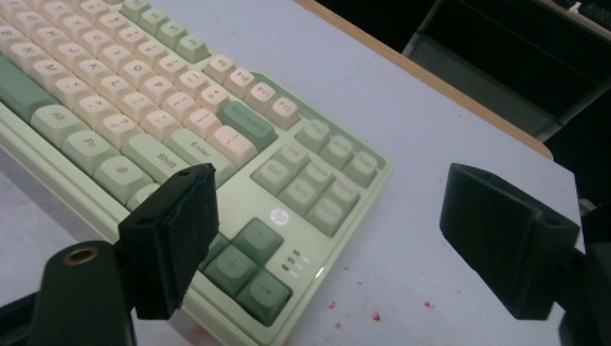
Q1. How much jaw opening does the arrow key at <247, 265> require? Answer in centimeters. Leave out the unit.
A1. 1.6

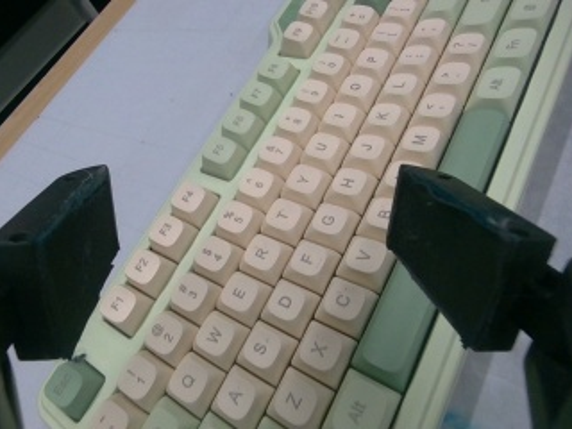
Q2. How much jaw opening does the letter key at <274, 269> require? Answer in centimeters. Leave out the unit.
A2. 1.7

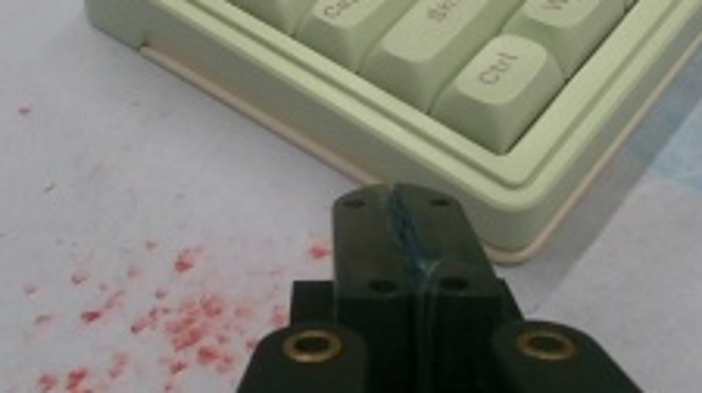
Q3. How much jaw opening does the Ctrl key at <497, 76> require? Answer in centimeters. Leave out the unit.
A3. 1.6

